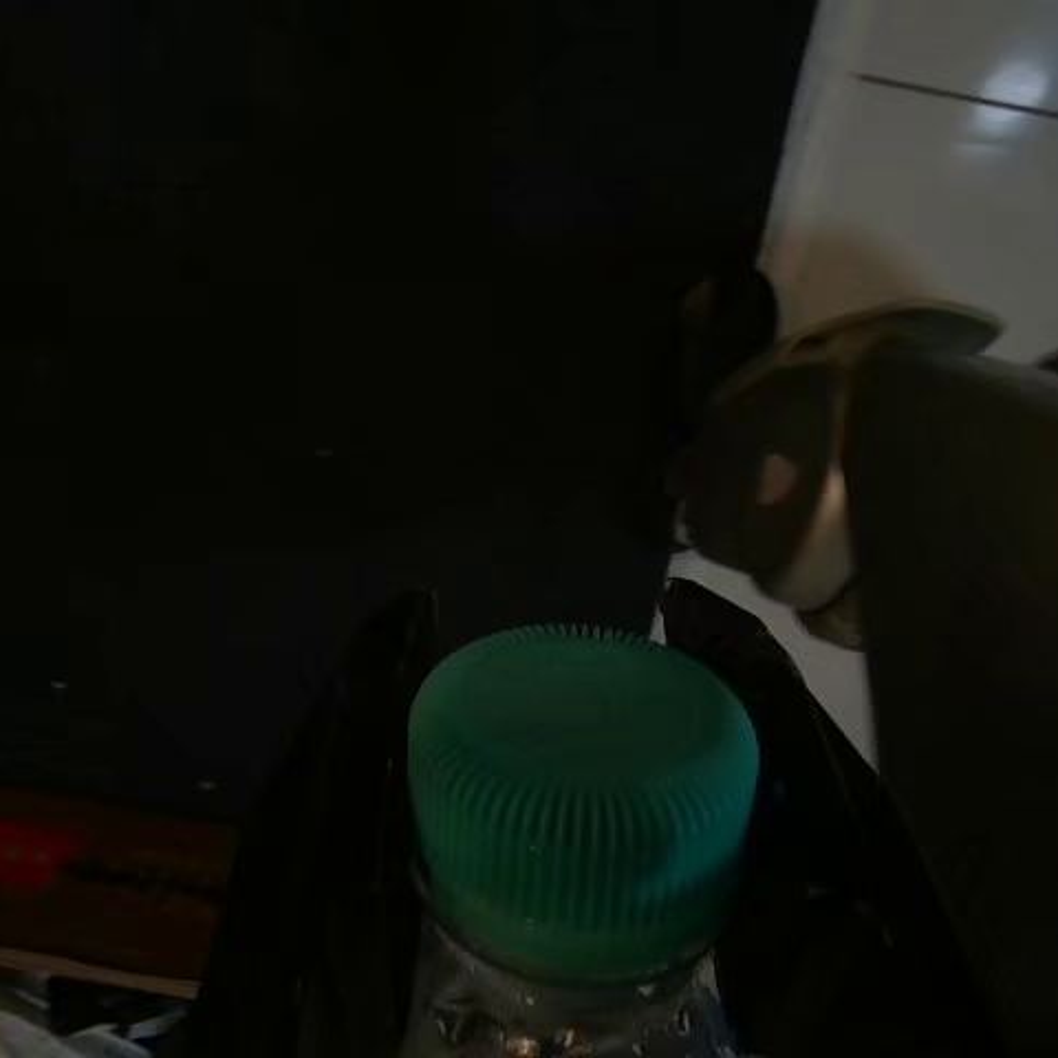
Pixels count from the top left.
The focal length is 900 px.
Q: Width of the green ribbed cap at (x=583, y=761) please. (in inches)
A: Around 1.0 inches.
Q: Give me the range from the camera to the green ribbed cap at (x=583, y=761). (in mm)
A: Around 68 millimetres.
